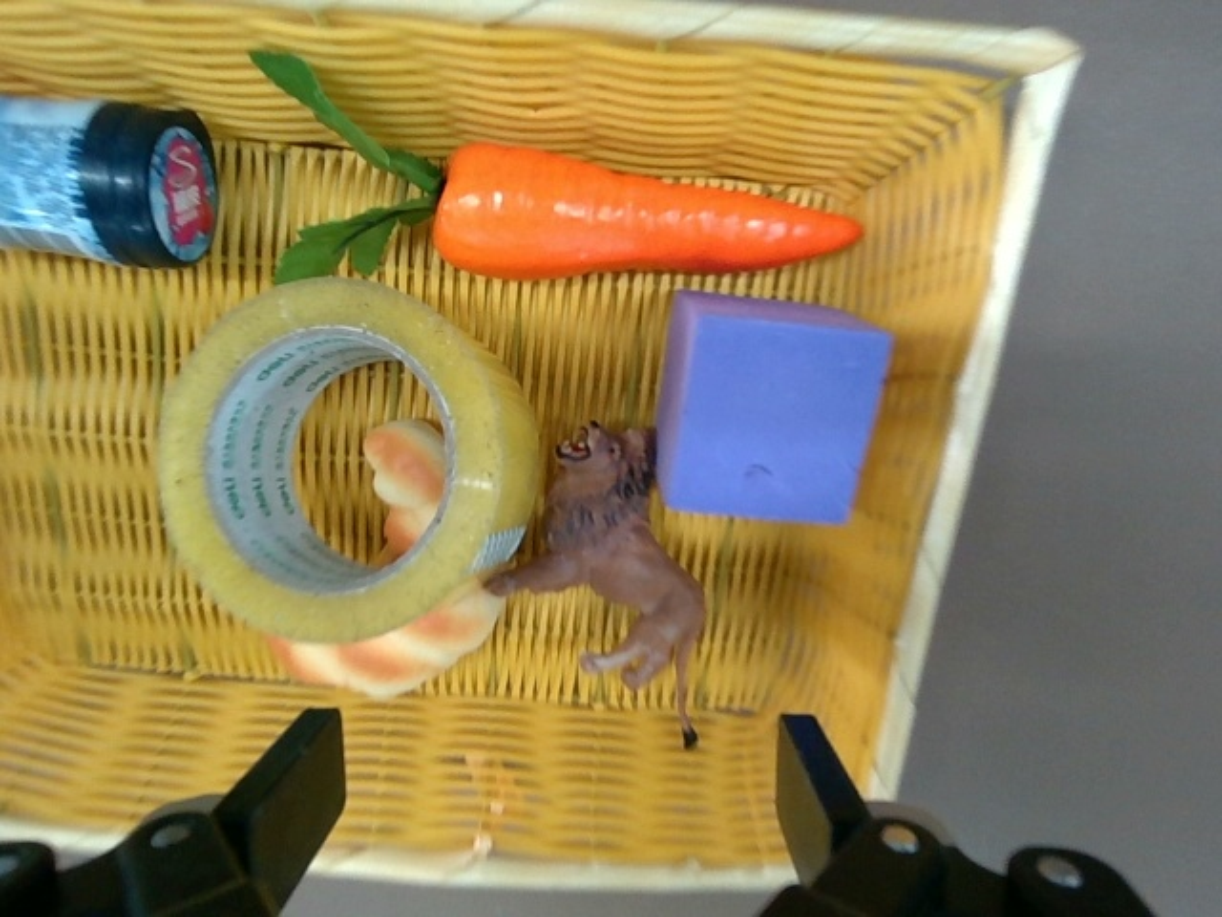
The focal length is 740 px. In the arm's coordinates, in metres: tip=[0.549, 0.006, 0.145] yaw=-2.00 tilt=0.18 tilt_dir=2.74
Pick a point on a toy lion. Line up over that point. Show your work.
Toy lion: at (604, 545)
Going straight down, the gripper lands at: (580, 538)
Offset right in the picture ~ 0.009 m
Offset up in the picture ~ -0.003 m
Picture right, in the arm's axes = (cos(yaw), sin(yaw)) = (cos(-2.00), sin(-2.00)) = (-0.416, -0.909)
Picture up, in the arm's axes = (-sin(yaw), cos(yaw)) = (0.909, -0.416)
Move = offset right * picture right + offset up * picture up = 0.009 * (-0.416, -0.909) + (-0.003) * (0.909, -0.416) = (-0.006, -0.007) m
Goal = tip + move = (0.549, 0.006) + (-0.006, -0.007) = (0.543, -0.001) m
Length of the move = sqrt((-0.006)**2 + (-0.007)**2) = 0.009 m
Lined up to begin with (within 0.02 m)? 0.009 < 0.02, so yes
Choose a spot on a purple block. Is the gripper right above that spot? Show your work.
Purple block: at (770, 381)
Going straight down, the gripper lands at: (580, 538)
Offset right in the picture ~ 0.060 m
Offset up in the picture ~ 0.061 m
Picture right, in the arm's axes = (cos(yaw), sin(yaw)) = (cos(-2.00), sin(-2.00)) = (-0.416, -0.909)
Picture up, in the arm's axes = (-sin(yaw), cos(yaw)) = (0.909, -0.416)
Move = offset right * picture right + offset up * picture up = 0.060 * (-0.416, -0.909) + 0.061 * (0.909, -0.416) = (0.030, -0.080) m
Goal = tip + move = (0.549, 0.006) + (0.030, -0.080) = (0.579, -0.074) m
Length of the move = sqrt(0.030**2 + (-0.080)**2) = 0.085 m
Lined up (within 0.02 m)? 0.085 >= 0.02, so no
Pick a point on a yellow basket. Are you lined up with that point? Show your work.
Yellow basket: at (520, 768)
Going straight down, the gripper lands at: (580, 538)
Offset right in the picture ~ -0.027 m
Offset up in the picture ~ -0.104 m
Picture right, in the arm's axes = (cos(yaw), sin(yaw)) = (cos(-2.00), sin(-2.00)) = (-0.416, -0.909)
Picture up, in the arm's axes = (-sin(yaw), cos(yaw)) = (0.909, -0.416)
Move = offset right * picture right + offset up * picture up = -0.027 * (-0.416, -0.909) + (-0.104) * (0.909, -0.416) = (-0.083, 0.068) m
Goal = tip + move = (0.549, 0.006) + (-0.083, 0.068) = (0.466, 0.074) m
Length of the move = sqrt((-0.083)**2 + 0.068**2) = 0.107 m
Lined up (within 0.02 m)? 0.107 >= 0.02, so no
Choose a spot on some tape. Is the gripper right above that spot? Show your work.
Tape: at (239, 400)
Going straight down, the gripper lands at: (580, 538)
Offset right in the picture ~ -0.106 m
Offset up in the picture ~ 0.057 m
Picture right, in the arm's axes = (cos(yaw), sin(yaw)) = (cos(-2.00), sin(-2.00)) = (-0.416, -0.909)
Picture up, in the arm's axes = (-sin(yaw), cos(yaw)) = (0.909, -0.416)
Move = offset right * picture right + offset up * picture up = -0.106 * (-0.416, -0.909) + 0.057 * (0.909, -0.416) = (0.096, 0.073) m
Goal = tip + move = (0.549, 0.006) + (0.096, 0.073) = (0.645, 0.079) m
Length of the move = sqrt(0.096**2 + 0.073**2) = 0.121 m
Lined up (within 0.02 m)? 0.121 >= 0.02, so no
